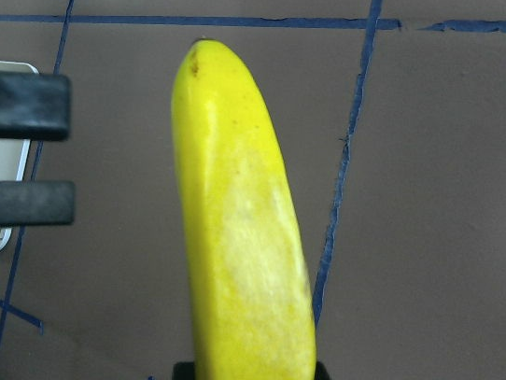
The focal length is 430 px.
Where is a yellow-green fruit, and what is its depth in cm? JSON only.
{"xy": [248, 273], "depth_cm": 12.9}
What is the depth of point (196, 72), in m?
0.15
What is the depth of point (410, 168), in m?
0.37
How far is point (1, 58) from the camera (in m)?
0.65
